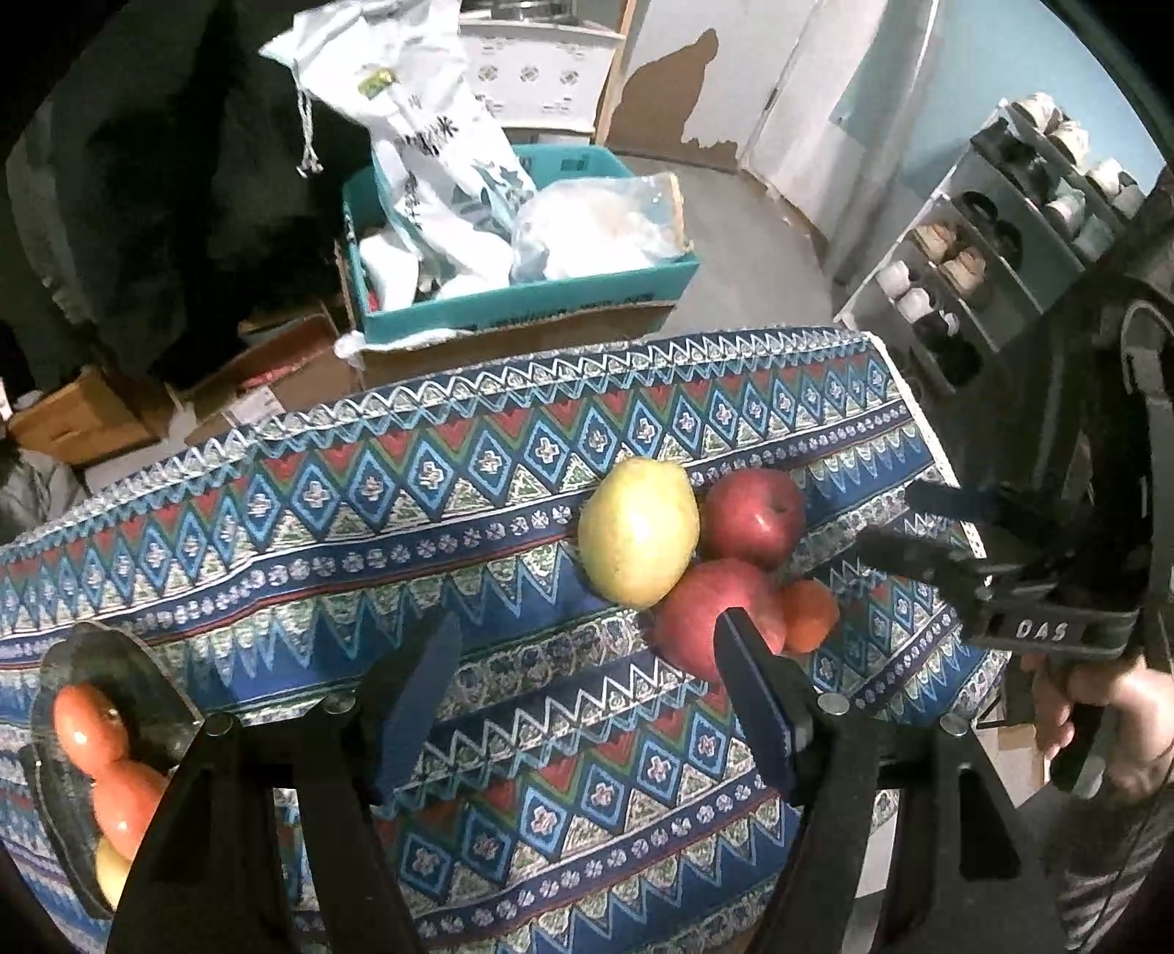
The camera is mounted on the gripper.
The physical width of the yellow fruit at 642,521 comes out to 6.3 cm.
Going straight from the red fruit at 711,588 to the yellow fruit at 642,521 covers 5.1 cm.
